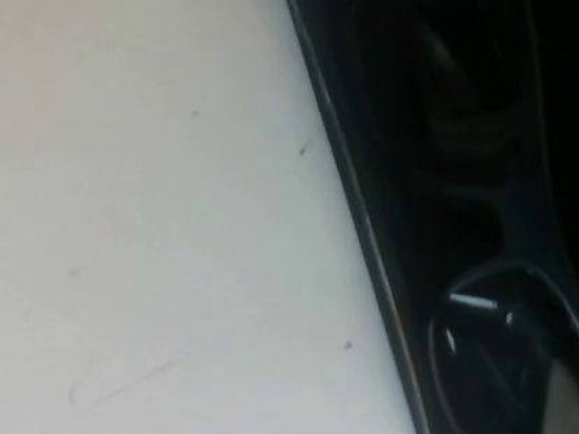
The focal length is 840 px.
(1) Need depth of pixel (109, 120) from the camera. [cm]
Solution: 21.4 cm
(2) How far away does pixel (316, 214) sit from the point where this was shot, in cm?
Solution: 21.6 cm
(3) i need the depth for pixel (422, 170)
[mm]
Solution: 207 mm
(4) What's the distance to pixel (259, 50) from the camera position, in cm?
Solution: 21.1 cm
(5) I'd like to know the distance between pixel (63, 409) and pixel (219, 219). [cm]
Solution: 6.8 cm
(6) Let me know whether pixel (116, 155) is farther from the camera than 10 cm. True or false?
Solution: True
